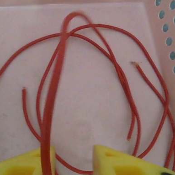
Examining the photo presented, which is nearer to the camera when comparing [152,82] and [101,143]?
[101,143]

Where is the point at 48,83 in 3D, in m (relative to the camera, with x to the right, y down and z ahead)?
(-0.037, -0.003, 0.167)

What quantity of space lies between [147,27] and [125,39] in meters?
0.032

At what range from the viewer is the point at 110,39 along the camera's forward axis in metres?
0.190

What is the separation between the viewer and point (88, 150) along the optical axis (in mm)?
165

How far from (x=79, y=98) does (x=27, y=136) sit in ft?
0.192

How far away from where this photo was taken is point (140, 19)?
20.3cm

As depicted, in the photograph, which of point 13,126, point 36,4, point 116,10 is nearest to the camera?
point 13,126

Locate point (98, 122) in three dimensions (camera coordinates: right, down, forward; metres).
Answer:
(0.010, 0.033, 0.171)

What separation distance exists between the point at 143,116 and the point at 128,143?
0.031m

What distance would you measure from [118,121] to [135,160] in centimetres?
10.2

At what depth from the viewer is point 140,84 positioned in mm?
188

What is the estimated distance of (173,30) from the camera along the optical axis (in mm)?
176

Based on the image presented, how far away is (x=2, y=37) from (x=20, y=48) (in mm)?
21

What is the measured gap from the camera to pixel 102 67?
182mm

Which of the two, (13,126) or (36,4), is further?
(36,4)

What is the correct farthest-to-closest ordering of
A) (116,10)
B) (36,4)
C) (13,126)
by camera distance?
(116,10) > (36,4) > (13,126)

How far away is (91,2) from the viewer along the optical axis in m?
0.191

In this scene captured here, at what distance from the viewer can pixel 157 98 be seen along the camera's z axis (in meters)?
0.190

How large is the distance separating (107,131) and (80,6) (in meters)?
0.132

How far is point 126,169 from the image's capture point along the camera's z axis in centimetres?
7.3

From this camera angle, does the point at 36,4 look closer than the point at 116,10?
Yes

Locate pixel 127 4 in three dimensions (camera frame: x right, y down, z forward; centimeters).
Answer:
(4.5, -9.3, 20.2)
